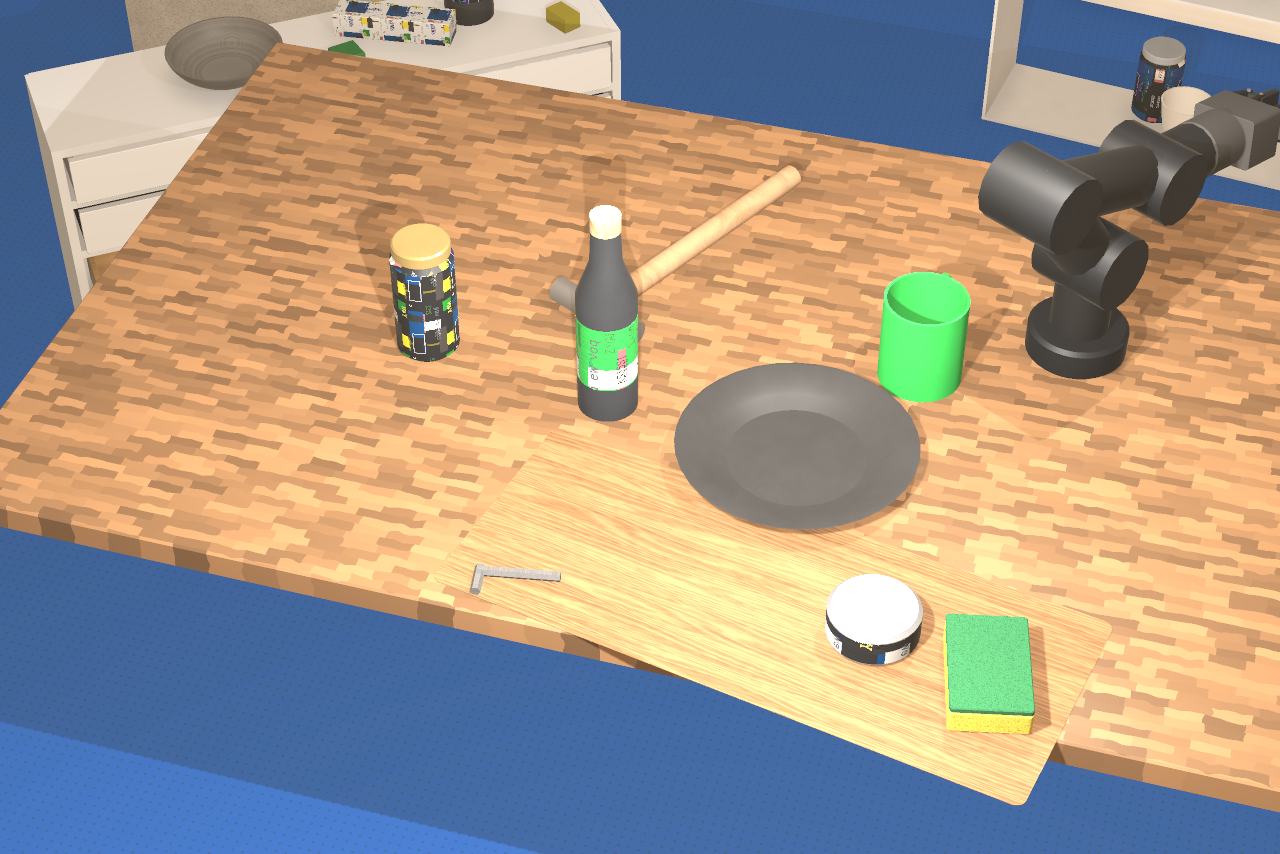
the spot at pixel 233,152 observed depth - 8.6 ft
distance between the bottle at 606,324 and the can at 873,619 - 1.3 ft
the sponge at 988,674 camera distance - 6.6 ft
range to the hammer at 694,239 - 8.1 ft
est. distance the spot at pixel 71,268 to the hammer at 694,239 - 4.7 ft
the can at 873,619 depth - 6.7 ft
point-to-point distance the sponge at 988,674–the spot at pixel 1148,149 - 1.9 ft
